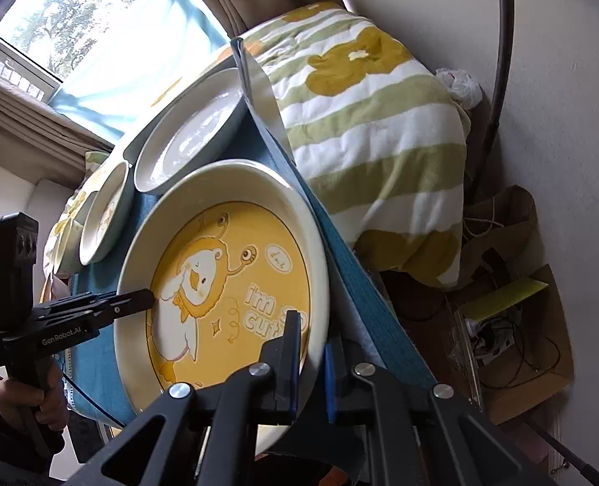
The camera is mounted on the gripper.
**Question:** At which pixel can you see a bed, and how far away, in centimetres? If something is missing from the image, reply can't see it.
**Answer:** 370,128, 35.1 centimetres

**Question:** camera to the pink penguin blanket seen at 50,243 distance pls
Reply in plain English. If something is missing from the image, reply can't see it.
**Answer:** can't see it

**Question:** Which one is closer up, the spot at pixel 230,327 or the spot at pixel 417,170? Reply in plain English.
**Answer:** Between the spot at pixel 230,327 and the spot at pixel 417,170, the lens is nearest to the spot at pixel 230,327.

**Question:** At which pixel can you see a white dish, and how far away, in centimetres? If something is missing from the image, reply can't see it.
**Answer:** 190,137, 24.6 centimetres

